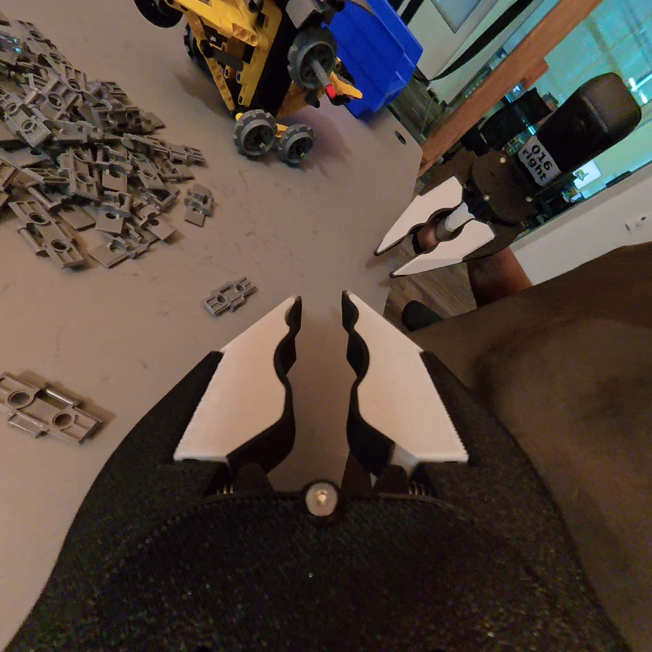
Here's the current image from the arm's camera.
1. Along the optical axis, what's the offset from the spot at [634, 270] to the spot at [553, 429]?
-5.7 cm
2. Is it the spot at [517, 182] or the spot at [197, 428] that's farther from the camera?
the spot at [517, 182]
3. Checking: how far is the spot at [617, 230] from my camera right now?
232.3 cm
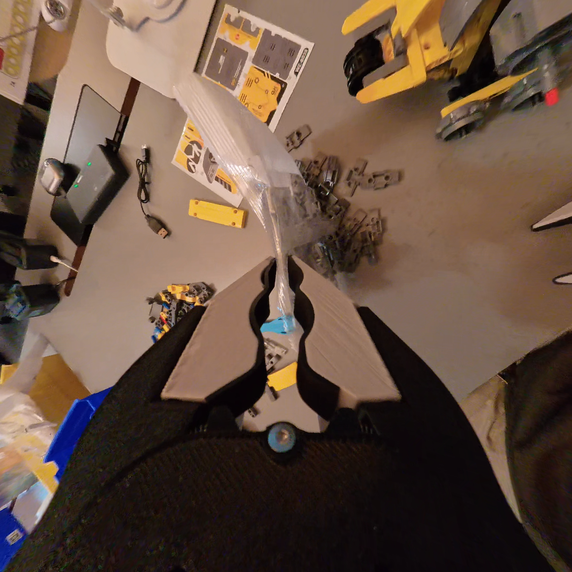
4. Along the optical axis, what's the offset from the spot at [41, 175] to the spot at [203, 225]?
-8.2 cm
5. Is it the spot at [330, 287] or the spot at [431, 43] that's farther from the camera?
the spot at [431, 43]
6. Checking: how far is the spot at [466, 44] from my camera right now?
16.0 cm
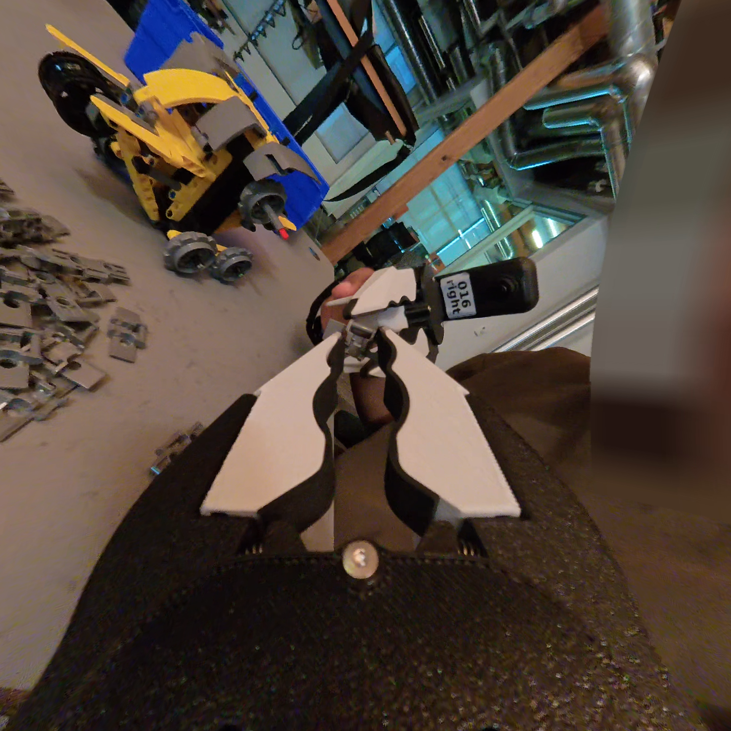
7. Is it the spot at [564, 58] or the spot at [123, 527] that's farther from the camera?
the spot at [564, 58]
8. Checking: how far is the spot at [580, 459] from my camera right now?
25.3 cm
